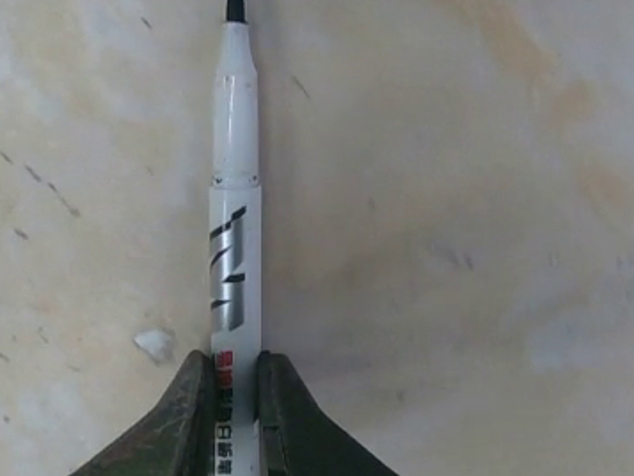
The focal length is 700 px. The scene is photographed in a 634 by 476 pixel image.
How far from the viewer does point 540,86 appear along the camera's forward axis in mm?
136

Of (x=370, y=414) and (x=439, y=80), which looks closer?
(x=439, y=80)

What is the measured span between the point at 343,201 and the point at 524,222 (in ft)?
0.122

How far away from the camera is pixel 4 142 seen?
0.431 feet

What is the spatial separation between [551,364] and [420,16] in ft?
0.260

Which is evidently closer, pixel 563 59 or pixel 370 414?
pixel 563 59

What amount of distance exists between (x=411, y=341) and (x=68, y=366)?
0.074 m

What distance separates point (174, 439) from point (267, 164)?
0.205 ft

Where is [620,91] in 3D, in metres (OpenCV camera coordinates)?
(0.057, -0.028, 0.137)

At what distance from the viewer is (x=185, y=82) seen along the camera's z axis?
0.131m

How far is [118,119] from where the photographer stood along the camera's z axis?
0.132 meters

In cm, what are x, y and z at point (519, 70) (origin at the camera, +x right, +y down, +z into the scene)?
(3.8, -3.1, 13.5)

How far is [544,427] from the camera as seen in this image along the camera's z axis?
160mm

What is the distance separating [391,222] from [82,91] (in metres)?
0.065

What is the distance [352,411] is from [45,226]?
3.04 inches

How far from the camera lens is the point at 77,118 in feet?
0.430

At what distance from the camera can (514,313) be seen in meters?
0.150

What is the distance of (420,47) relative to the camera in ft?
0.433

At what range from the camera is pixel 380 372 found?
0.501ft

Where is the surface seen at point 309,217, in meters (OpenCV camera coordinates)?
(-0.002, -0.004, 0.141)
